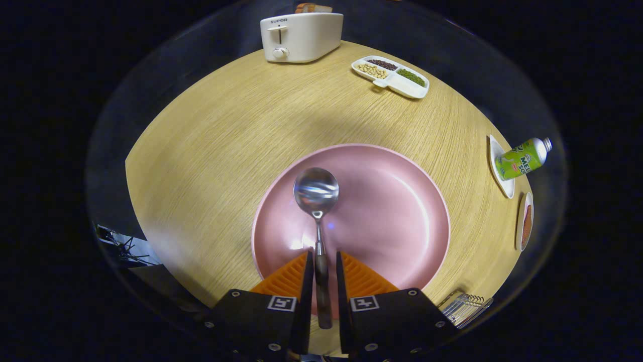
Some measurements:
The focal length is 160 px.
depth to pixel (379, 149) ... 15.3 centimeters
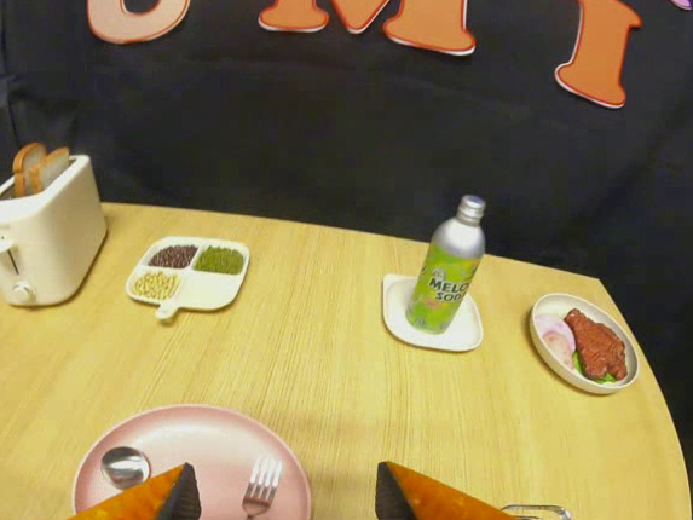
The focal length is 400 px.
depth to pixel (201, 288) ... 48.9 centimeters
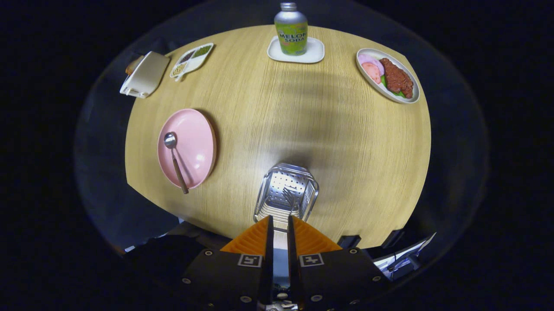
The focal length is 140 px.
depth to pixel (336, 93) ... 24.1 centimeters
